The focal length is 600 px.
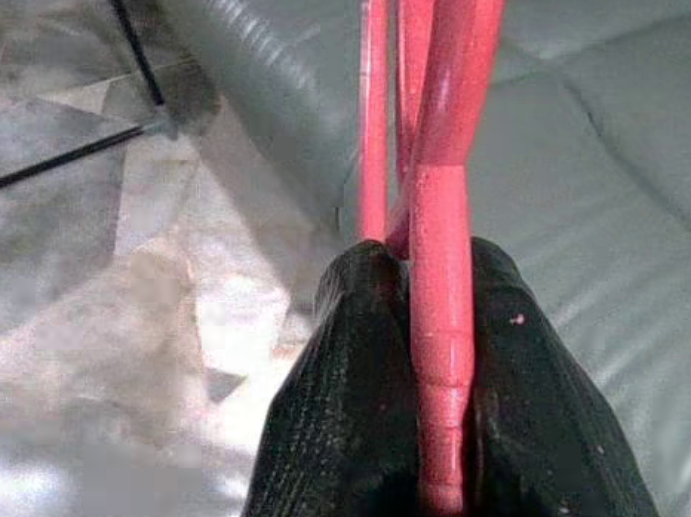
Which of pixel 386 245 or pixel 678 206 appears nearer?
pixel 386 245

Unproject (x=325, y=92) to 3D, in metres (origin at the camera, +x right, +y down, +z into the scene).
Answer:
(-0.019, -0.156, 0.560)

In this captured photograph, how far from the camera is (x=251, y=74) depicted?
0.64 meters

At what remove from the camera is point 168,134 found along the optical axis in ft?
3.64

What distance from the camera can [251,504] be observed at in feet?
0.18

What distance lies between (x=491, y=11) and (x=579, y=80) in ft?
1.89

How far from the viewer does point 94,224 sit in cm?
100.9

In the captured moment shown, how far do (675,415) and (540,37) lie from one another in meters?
0.40

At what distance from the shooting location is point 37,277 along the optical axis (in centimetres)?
95.7

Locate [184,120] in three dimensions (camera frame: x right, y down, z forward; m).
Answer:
(-0.303, -0.260, 1.130)

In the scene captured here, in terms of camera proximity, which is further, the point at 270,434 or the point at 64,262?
the point at 64,262

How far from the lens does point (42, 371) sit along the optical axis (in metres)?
0.87

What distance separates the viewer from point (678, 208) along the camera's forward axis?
19.23 inches

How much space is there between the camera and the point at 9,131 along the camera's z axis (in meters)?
1.15

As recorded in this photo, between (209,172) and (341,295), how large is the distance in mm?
1020

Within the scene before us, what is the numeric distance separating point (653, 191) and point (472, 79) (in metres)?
0.50

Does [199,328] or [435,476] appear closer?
[435,476]
